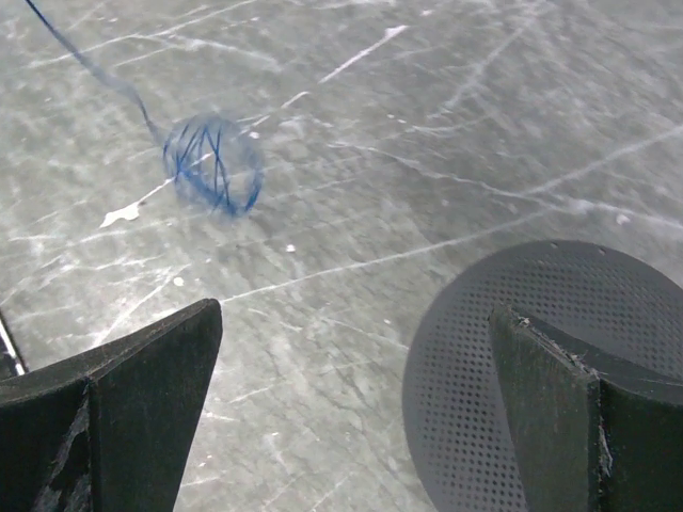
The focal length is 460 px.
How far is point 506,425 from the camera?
0.863ft

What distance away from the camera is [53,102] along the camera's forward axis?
1.486 feet

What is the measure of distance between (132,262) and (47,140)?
156 millimetres

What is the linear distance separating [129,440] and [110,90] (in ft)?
1.441

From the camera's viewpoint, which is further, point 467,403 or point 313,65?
point 313,65

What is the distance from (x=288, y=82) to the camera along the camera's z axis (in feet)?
1.404

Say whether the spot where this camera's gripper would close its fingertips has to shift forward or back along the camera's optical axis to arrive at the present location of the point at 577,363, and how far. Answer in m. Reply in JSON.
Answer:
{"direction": "back", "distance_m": 0.062}

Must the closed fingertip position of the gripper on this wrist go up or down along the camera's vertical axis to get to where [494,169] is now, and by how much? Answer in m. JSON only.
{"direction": "up", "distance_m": 0.091}

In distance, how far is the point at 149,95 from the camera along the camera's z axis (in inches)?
17.42

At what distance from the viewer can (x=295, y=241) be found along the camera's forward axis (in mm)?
383

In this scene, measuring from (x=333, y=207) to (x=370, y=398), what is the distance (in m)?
0.155

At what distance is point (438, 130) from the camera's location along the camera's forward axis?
1.299ft

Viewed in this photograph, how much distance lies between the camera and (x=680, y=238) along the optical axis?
1.128ft

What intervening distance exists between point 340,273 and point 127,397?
278 mm

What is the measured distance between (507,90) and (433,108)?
67 millimetres

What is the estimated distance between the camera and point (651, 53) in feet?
1.285

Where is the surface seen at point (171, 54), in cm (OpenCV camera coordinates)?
(-16.3, -19.3, 45.3)

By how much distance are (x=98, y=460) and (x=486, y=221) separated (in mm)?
330

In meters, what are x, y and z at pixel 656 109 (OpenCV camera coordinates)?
(0.271, -0.126, 0.376)

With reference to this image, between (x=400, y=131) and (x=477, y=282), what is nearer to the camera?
(x=477, y=282)

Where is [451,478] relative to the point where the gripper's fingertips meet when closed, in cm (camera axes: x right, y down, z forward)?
(5.8, 10.8, 10.9)

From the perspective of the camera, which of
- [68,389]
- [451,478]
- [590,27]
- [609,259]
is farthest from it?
[590,27]

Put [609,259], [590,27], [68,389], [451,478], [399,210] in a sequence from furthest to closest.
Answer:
[590,27], [399,210], [609,259], [451,478], [68,389]

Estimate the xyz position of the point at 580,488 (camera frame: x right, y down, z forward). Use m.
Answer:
(0.044, 0.043, 0.082)

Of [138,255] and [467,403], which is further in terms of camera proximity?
[138,255]

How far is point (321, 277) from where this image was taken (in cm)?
37.1

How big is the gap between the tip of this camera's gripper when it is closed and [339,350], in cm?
21.1
